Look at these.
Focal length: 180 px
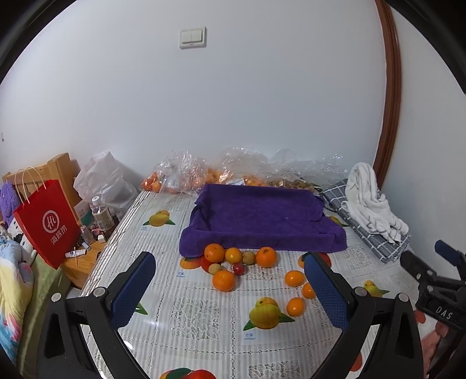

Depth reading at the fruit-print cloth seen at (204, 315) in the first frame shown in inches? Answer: 9.8
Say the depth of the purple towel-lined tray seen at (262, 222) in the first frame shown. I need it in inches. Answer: 17.6
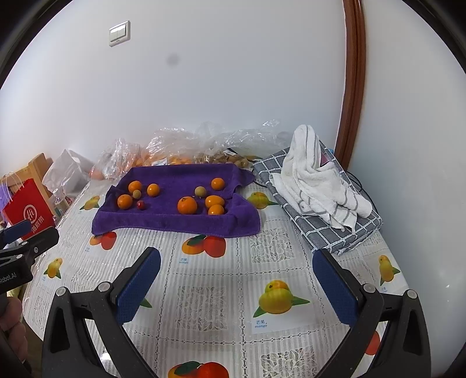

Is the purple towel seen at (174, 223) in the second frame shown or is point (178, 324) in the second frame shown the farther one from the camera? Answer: purple towel seen at (174, 223) in the second frame shown
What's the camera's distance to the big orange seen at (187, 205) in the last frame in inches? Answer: 14.3
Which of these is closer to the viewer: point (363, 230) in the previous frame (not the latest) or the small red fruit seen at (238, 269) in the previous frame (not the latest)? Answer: small red fruit seen at (238, 269) in the previous frame (not the latest)
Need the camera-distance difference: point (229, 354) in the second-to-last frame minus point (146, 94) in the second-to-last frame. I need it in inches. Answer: -12.0
